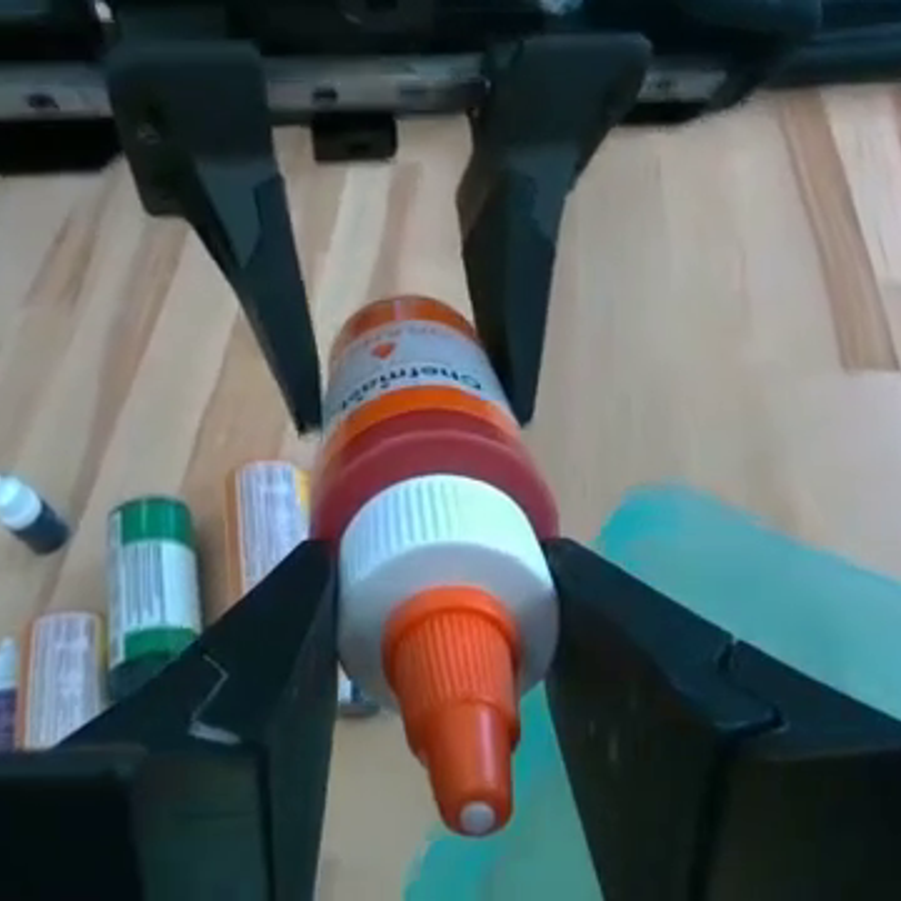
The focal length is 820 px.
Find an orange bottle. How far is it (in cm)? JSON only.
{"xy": [434, 499], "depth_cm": 9.7}
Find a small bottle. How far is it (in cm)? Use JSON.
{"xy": [26, 516], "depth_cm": 34.8}
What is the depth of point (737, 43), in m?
0.183
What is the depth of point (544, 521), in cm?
10.7
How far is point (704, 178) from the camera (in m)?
0.438
